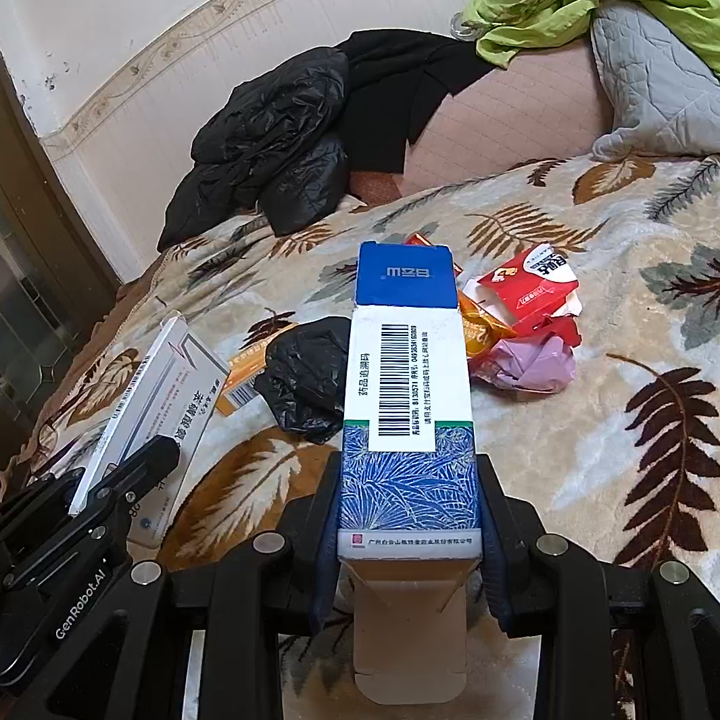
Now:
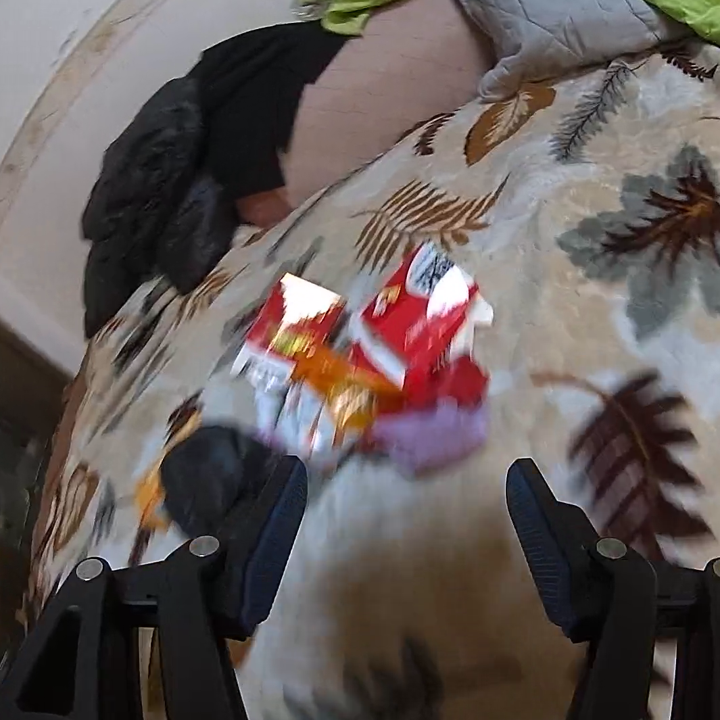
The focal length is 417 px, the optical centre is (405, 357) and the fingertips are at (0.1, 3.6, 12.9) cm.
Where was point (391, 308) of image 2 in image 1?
[508, 279]
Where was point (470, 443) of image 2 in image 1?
[561, 380]
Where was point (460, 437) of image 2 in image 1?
[562, 370]
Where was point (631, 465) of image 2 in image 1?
[673, 423]
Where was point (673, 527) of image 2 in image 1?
[697, 468]
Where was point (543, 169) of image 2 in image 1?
[638, 221]
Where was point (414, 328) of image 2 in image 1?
[527, 296]
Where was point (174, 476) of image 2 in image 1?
[283, 354]
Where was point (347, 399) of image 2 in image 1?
[470, 327]
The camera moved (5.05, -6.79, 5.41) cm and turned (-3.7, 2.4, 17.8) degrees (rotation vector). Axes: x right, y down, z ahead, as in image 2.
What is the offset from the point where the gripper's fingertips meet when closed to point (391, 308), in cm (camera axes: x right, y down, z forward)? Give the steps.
Same point in image 1: (508, 279)
Lens distortion: small
Without the rotation = (508, 279) rotated by (3.7, -2.4, -17.8) degrees = (458, 226)
Disparity in y = 226 − 308 = -82 px
Pixels from centre = 226 − 357 = -131 px
Depth = (focal length × move down − pixels from centre × move ahead) ÷ disparity = (417 × (-6.79) − (-131) × 5.41) ÷ (-82) = (-2831.43 − (-708.71)) ÷ (-82) = -2122.72 ÷ (-82) = 25.9 cm
Right of the camera = (x − centre x) × depth ÷ focal length = (391 − 405) × 25.9 ÷ 417 = -0.9 cm
Down from the camera = (y − centre y) × depth ÷ focal length = (308 − 357) × 25.9 ÷ 417 = -3.0 cm
From the fingertips = (right, down, depth) − fingertips = (-0.9, -3.0, 25.9) − (0.1, 3.6, 12.9) = (-1.0, -6.6, 13.0) cm
Between the fingers? no
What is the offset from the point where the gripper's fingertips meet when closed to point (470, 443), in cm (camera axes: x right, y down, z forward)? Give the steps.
Same point in image 1: (561, 380)
Lens distortion: small
Without the rotation = (561, 380) rotated by (3.7, -2.4, -17.8) degrees = (537, 308)
Disparity in y = 308 − 443 = -135 px
Pixels from centre = 308 − 357 = -49 px
Depth = (focal length × move down − pixels from centre × move ahead) ÷ disparity = (417 × (-6.79) − (-49) × 5.41) ÷ (-135) = (-2831.43 − (-265.09)) ÷ (-135) = -2566.34 ÷ (-135) = 19.0 cm
Right of the camera = (x − centre x) × depth ÷ focal length = (470 − 405) × 19.0 ÷ 417 = 3.0 cm
Down from the camera = (y − centre y) × depth ÷ focal length = (443 − 357) × 19.0 ÷ 417 = 3.9 cm
From the fingertips = (right, down, depth) − fingertips = (3.0, 3.9, 19.0) − (0.1, 3.6, 12.9) = (2.9, 0.3, 6.1) cm
Between the fingers? no
